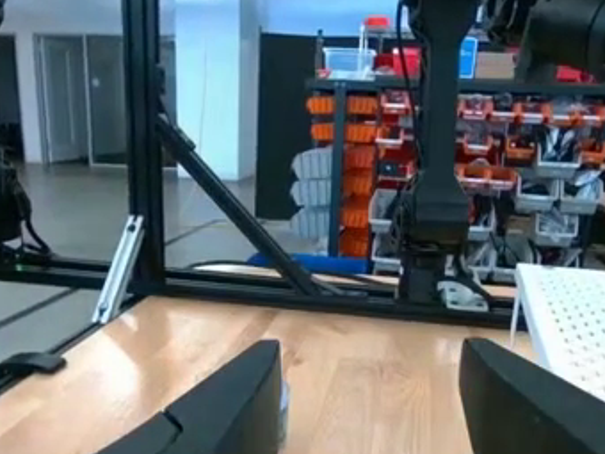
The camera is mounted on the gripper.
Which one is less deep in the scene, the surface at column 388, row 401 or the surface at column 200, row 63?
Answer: surface at column 388, row 401
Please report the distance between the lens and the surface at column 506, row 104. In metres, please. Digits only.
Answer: 2.23
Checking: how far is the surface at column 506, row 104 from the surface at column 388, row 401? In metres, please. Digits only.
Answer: 1.96
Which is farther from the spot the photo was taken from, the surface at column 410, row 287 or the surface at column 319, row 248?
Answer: surface at column 319, row 248
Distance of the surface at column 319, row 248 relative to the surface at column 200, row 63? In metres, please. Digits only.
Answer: 2.81
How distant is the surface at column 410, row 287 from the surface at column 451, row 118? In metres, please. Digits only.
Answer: 0.21
